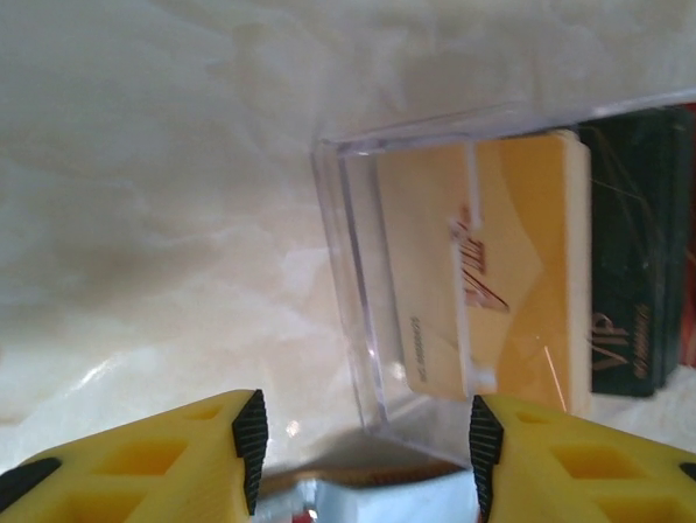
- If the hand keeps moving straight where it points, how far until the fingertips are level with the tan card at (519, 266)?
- Estimated 1.7 in.
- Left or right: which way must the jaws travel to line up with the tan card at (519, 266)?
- From what I can see, right.
